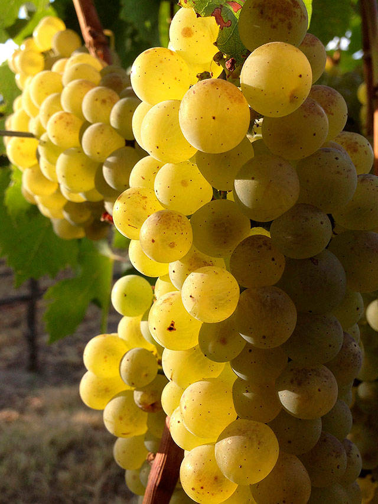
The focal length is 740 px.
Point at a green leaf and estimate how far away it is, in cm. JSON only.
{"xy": [79, 293], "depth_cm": 36.0}
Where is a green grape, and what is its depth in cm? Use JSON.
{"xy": [214, 116], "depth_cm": 16.2}
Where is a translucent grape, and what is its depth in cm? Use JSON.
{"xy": [276, 79], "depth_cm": 16.0}
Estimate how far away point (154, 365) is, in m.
0.21
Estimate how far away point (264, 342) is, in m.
0.17
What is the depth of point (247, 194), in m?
0.17
